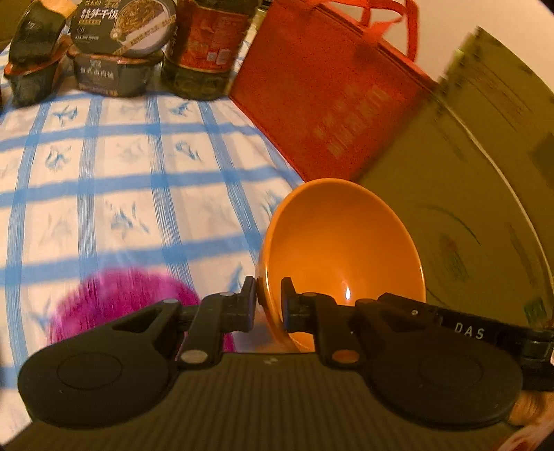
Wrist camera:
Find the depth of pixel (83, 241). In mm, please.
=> around 250 millimeters
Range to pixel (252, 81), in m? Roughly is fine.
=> around 0.46 meters
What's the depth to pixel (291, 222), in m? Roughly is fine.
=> around 0.19 meters
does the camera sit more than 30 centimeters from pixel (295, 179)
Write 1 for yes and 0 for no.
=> 1
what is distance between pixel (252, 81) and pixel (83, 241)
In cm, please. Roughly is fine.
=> around 41 centimeters
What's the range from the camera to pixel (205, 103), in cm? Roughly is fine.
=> around 48 centimeters
